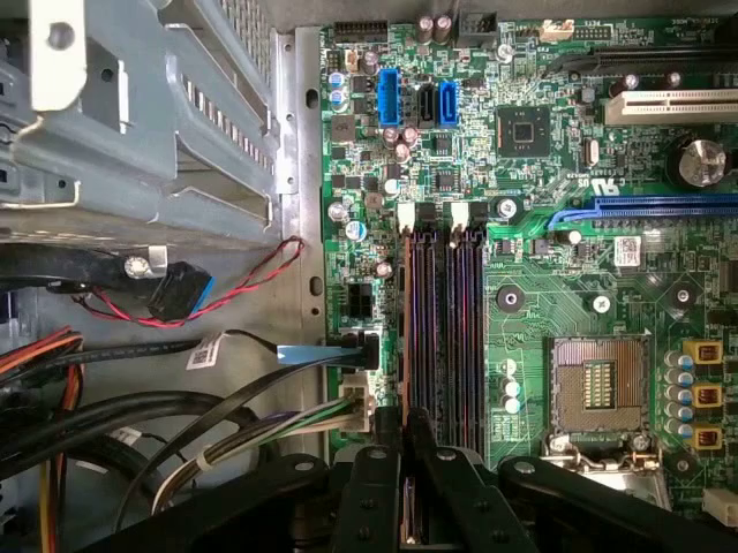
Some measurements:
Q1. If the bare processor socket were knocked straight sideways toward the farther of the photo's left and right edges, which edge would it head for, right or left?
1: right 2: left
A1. 2: left

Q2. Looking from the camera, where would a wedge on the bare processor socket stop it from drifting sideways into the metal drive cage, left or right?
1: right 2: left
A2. 2: left

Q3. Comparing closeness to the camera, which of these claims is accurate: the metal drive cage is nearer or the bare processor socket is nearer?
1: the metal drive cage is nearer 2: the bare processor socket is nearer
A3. 1: the metal drive cage is nearer

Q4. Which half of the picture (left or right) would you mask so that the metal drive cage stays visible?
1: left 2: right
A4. 2: right

